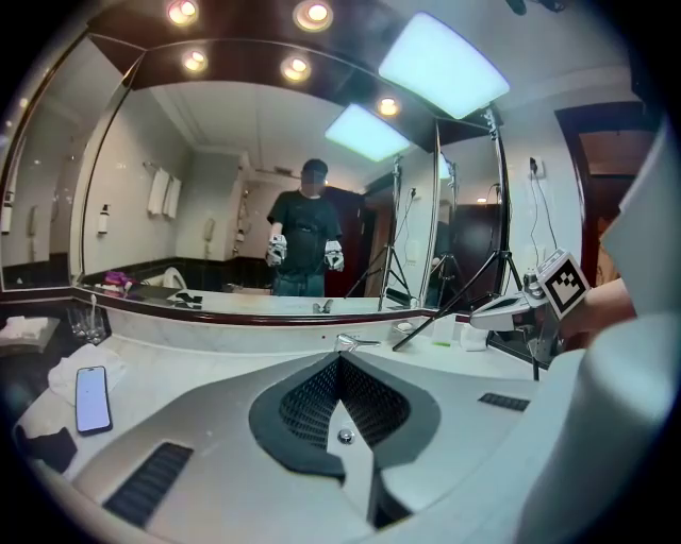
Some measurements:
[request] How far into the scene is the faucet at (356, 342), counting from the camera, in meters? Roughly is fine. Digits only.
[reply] 0.41
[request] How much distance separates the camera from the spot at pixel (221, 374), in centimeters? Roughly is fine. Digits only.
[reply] 31
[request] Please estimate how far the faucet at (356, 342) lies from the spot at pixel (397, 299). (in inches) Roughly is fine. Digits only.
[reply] 35
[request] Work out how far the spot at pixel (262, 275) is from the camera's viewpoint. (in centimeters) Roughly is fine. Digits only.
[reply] 200
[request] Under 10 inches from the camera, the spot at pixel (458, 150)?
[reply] No.
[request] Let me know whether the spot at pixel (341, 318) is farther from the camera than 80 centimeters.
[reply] No.
